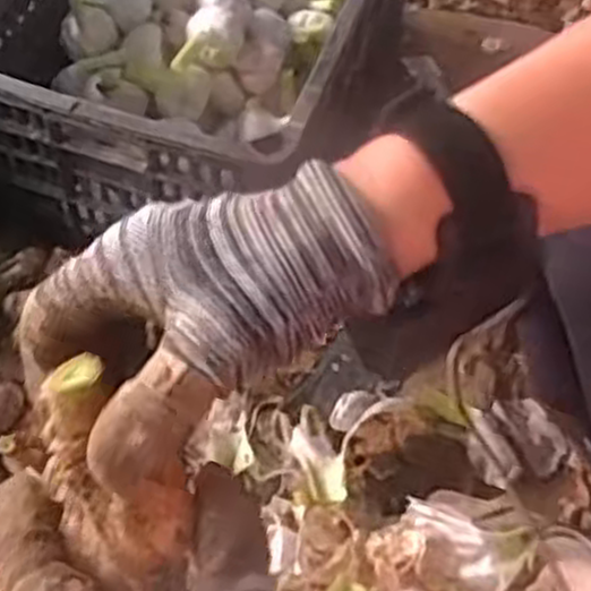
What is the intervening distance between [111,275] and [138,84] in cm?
50.8

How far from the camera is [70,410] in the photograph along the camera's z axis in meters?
0.274

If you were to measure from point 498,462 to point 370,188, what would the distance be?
0.467 meters

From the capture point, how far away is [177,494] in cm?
29.7

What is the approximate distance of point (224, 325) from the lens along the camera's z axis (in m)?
0.269

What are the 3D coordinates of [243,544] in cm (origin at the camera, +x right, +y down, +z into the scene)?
(-1.7, 7.7, 28.9)

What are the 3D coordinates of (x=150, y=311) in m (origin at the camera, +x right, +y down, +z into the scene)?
(-0.047, 0.005, 0.286)

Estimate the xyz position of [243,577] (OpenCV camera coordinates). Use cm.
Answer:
(-1.7, 8.6, 28.3)

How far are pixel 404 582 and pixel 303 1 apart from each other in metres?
0.529

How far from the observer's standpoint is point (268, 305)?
27.2 centimetres

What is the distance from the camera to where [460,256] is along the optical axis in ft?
0.995

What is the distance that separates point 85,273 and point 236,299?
0.054 metres

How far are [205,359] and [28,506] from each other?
8.0 cm

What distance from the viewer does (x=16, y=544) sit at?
10.95 inches

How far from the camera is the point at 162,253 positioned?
0.280m

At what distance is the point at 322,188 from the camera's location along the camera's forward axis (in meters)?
0.284

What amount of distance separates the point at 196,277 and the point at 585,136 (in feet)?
0.442

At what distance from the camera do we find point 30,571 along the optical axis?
273mm
